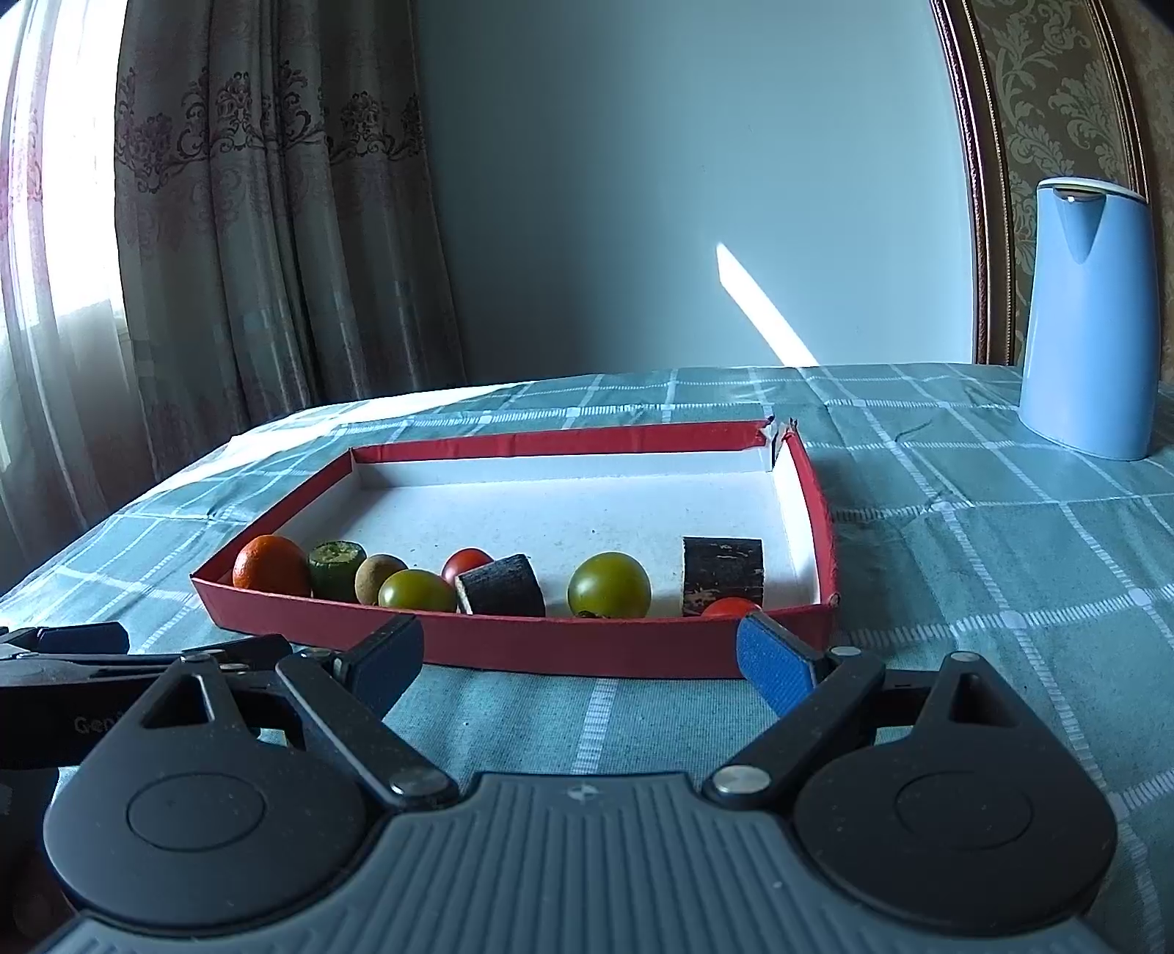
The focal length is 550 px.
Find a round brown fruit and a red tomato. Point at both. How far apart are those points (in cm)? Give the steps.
Round brown fruit: pixel (376, 568), depth ≈ 24.1 cm
Red tomato: pixel (731, 601), depth ≈ 19.6 cm
Offset across the image ≈ 15.1 cm
Depth offset = 24.1 - 19.6 = 4.5 cm
Total distance = √(offset across the image² + depth offset²) = √(15.1² + 4.5²) = 15.8 cm
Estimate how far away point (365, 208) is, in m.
1.070
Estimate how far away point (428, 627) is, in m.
0.198
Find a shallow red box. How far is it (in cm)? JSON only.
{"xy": [556, 498], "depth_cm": 33.9}
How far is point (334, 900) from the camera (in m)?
0.036
